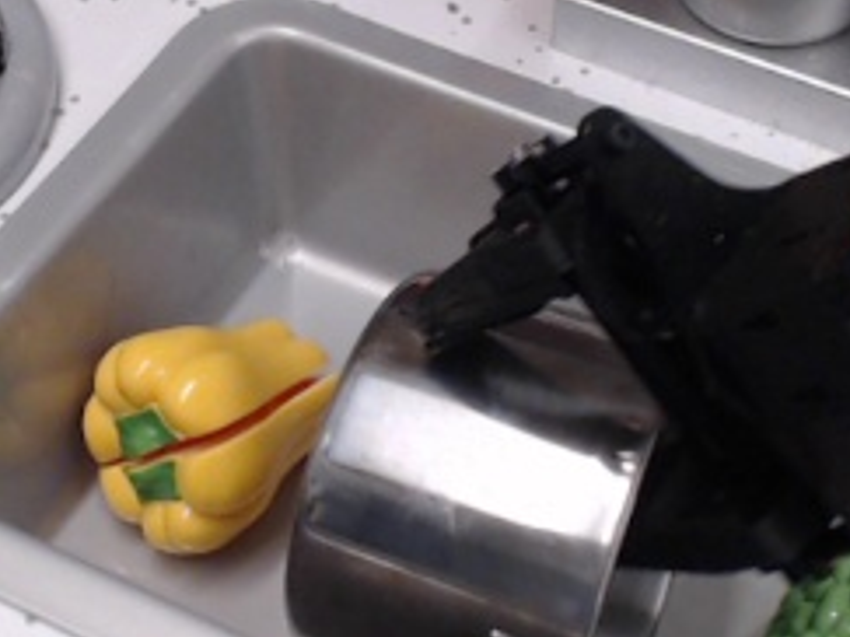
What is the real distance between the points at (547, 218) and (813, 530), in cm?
7.9
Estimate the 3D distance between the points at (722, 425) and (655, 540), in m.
0.031
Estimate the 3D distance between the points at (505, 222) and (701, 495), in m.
0.072
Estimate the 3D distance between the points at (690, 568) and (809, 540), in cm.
2.6
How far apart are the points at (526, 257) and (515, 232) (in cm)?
0.5
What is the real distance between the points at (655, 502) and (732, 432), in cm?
3.3
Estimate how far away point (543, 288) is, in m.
0.390
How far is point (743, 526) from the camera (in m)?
0.395
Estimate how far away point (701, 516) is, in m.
0.407
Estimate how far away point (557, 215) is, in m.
0.384
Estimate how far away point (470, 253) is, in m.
0.399
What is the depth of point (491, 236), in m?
0.394
